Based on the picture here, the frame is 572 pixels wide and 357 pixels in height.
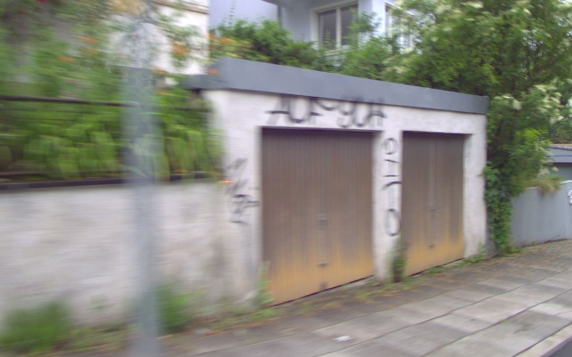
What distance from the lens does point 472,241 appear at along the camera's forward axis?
8.88 m

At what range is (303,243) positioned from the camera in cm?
591

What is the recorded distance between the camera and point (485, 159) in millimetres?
9019

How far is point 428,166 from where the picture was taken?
25.9 ft

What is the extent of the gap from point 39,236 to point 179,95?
1821 millimetres

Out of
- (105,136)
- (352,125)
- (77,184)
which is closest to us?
(77,184)

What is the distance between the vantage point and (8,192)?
11.7ft

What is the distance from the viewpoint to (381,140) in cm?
689

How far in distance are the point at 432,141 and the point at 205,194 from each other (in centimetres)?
450

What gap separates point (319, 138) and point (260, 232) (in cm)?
144

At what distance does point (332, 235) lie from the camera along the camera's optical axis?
20.6ft

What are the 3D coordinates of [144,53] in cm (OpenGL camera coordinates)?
(-62, 53, -213)

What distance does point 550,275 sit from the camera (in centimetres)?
769

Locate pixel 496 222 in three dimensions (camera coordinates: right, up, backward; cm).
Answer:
(396, -79, -934)

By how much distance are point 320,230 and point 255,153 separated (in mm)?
1468

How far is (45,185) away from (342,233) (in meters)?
3.75

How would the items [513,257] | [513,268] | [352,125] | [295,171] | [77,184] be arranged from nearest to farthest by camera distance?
[77,184] → [295,171] → [352,125] → [513,268] → [513,257]

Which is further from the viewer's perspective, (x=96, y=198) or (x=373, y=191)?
(x=373, y=191)

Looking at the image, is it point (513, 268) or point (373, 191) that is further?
point (513, 268)

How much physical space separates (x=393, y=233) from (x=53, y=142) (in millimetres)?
4776

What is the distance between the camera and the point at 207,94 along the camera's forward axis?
511 centimetres

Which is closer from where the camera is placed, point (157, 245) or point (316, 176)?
point (157, 245)

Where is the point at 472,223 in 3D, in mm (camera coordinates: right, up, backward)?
(3337, -770, -8855)
